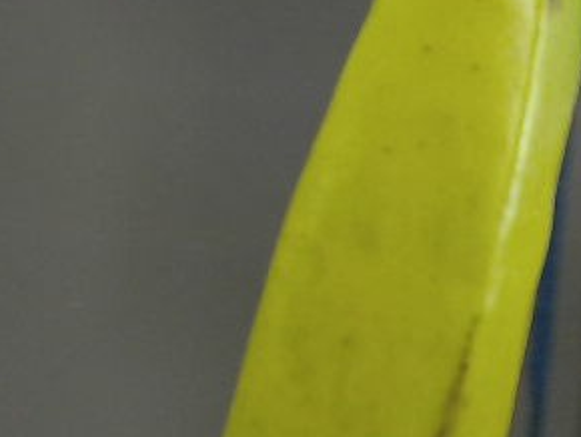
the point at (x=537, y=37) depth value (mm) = 136
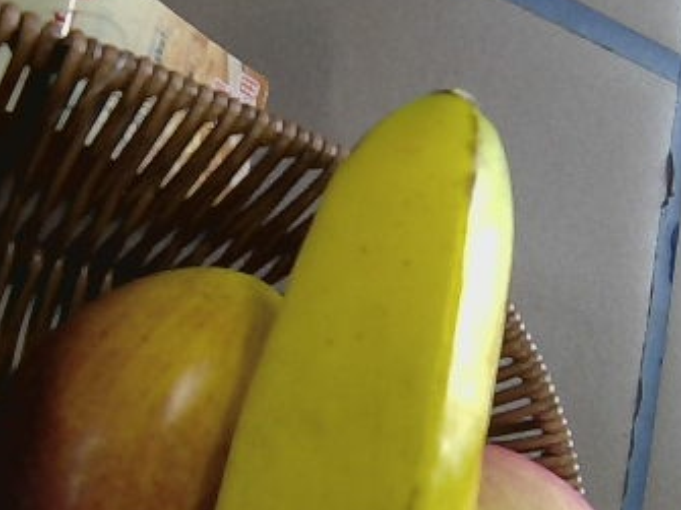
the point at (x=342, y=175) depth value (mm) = 159
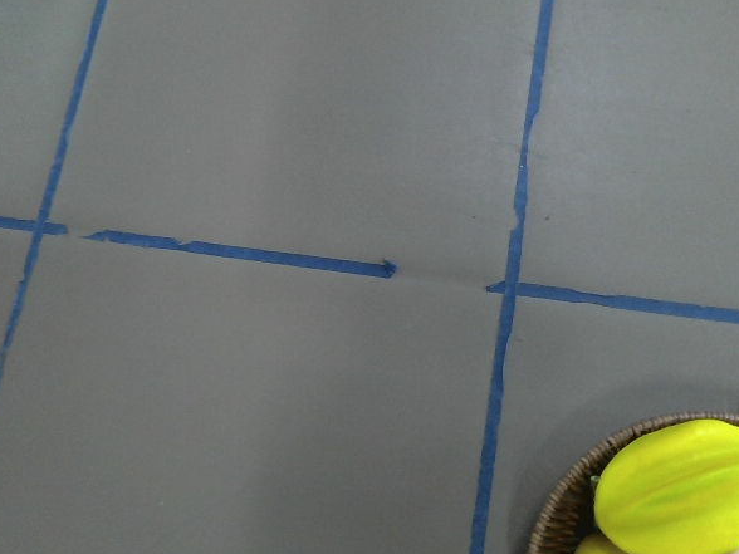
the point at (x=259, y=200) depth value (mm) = 476
